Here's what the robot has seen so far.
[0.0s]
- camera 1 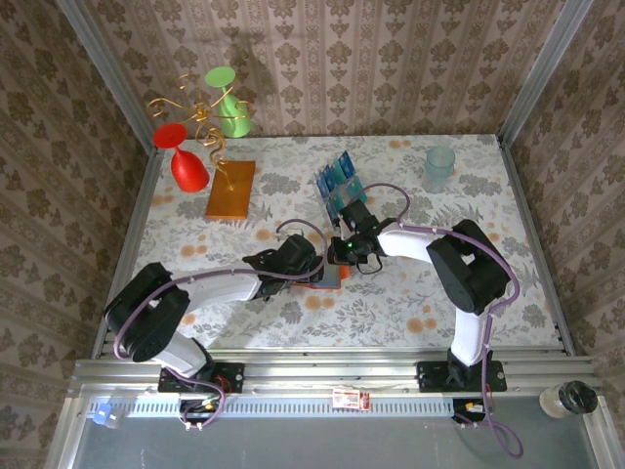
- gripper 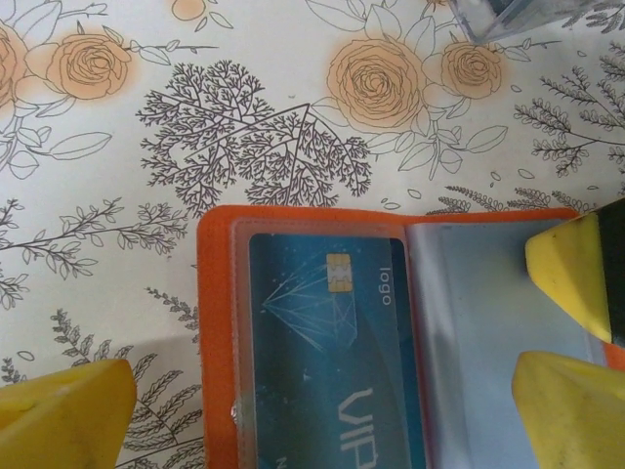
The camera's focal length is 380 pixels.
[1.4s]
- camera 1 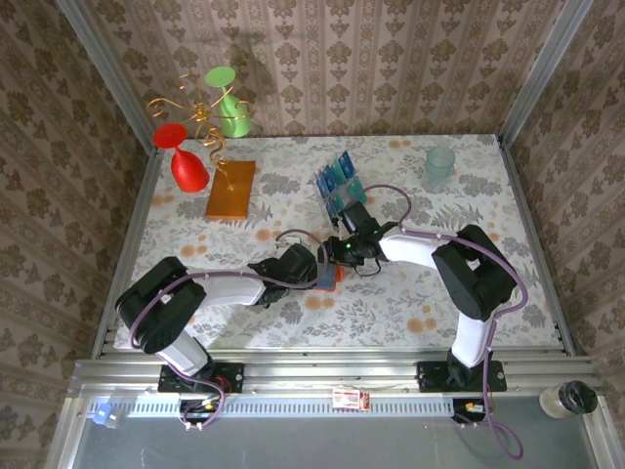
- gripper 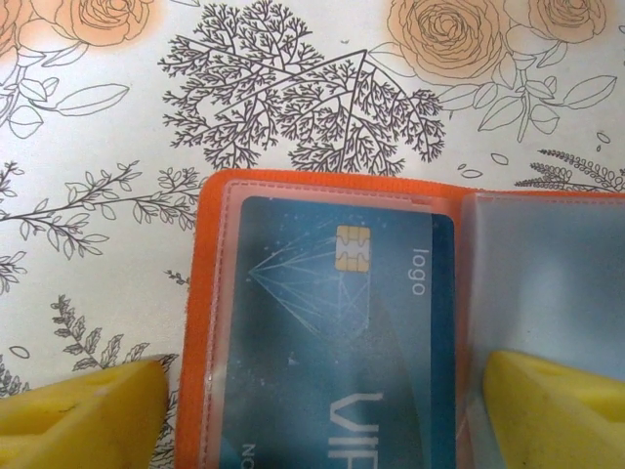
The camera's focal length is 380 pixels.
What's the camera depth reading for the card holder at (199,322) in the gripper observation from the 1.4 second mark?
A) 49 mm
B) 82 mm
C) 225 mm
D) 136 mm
B
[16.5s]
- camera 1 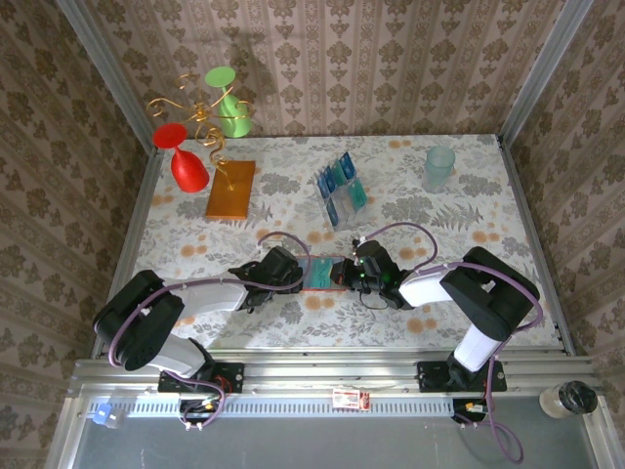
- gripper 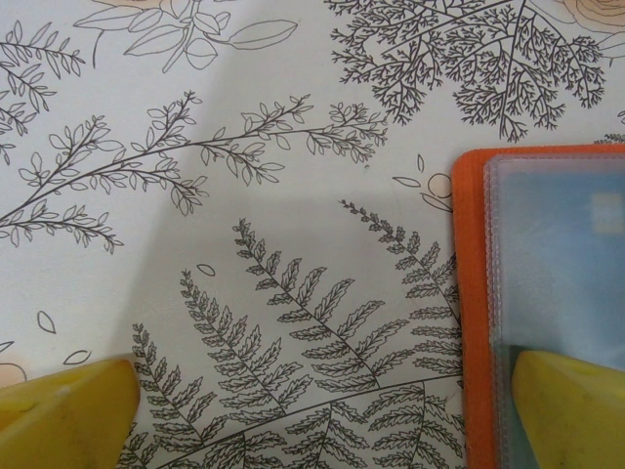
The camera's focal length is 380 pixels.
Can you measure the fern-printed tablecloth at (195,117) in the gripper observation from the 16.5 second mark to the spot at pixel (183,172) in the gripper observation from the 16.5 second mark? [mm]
16 mm
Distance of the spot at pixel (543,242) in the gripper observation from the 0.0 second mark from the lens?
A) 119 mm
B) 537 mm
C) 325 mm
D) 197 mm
A
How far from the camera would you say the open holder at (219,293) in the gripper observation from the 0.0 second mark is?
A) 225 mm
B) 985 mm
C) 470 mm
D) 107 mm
D
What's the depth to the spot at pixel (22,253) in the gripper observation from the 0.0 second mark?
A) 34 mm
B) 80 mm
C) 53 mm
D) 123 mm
D
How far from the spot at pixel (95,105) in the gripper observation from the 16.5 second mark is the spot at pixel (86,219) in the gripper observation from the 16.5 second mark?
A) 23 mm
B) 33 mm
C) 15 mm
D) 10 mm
B
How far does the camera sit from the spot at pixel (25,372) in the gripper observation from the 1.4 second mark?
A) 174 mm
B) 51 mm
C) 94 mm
C
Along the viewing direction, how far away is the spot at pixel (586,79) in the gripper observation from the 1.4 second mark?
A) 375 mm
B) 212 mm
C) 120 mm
C
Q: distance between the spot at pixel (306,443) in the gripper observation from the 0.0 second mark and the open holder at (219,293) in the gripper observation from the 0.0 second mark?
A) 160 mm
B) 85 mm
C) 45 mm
C
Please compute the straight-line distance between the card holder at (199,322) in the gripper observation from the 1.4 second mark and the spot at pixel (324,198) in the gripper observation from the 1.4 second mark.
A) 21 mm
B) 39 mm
B
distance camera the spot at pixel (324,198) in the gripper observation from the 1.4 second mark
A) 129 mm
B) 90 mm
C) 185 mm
B
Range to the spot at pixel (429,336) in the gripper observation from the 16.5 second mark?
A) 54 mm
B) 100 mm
B
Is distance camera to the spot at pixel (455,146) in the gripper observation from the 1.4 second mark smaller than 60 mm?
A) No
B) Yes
A
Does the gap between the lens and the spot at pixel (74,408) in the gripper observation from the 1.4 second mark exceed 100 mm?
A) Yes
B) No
B
